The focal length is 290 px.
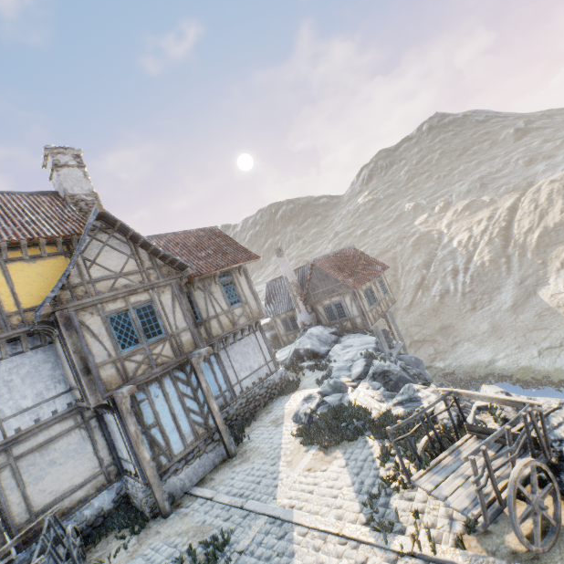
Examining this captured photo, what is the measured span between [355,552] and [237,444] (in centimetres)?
692

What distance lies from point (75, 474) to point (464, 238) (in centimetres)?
5484

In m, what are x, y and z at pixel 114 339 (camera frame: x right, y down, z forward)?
(-5.47, 1.90, 9.54)

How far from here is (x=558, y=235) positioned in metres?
35.5

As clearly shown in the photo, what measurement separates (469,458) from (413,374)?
10.1 m

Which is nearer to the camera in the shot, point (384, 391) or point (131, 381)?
point (131, 381)

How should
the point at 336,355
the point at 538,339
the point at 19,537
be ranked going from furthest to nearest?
1. the point at 538,339
2. the point at 336,355
3. the point at 19,537

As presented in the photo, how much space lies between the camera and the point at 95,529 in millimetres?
9364

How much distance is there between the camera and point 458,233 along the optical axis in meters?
50.8

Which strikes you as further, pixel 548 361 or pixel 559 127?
pixel 559 127

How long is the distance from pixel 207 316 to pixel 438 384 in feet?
45.7

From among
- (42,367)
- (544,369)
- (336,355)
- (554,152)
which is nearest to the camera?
(42,367)

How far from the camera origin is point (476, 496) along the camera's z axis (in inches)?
180

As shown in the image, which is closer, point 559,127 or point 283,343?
point 283,343

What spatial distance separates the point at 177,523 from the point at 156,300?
687 centimetres

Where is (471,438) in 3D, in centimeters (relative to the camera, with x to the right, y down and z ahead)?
(384, 317, 597)

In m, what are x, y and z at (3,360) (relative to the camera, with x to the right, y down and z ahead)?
(-8.88, 2.52, 9.30)

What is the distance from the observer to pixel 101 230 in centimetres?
1029

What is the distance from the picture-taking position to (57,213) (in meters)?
11.9

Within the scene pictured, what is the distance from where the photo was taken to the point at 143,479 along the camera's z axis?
9169mm

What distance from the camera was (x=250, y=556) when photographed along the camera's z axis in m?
6.33

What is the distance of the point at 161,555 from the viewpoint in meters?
7.44

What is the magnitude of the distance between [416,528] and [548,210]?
163ft
